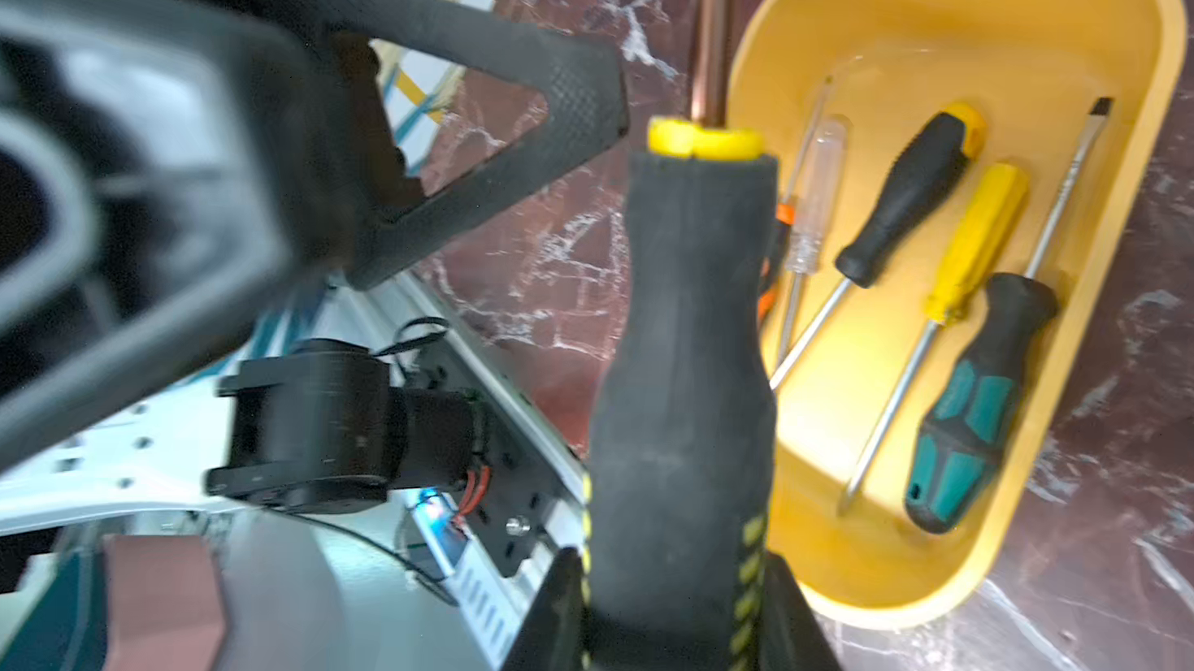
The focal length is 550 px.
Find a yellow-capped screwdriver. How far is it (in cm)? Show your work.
Pixel: (983, 230)
Edge pixels: (843, 513), (1015, 165)
Span in pixels = sqrt((1015 - 843)**2 + (513 - 165)**2) = 388 px
Physical span ~ 16.0 cm
Depth = focal length * physical span / span in pixels = 550 * 16.0 / 388 = 22.7 cm
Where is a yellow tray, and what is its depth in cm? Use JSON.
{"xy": [1026, 20], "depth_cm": 23.3}
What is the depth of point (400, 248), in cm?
11.9
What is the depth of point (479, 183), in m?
0.109
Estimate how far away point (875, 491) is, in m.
0.248
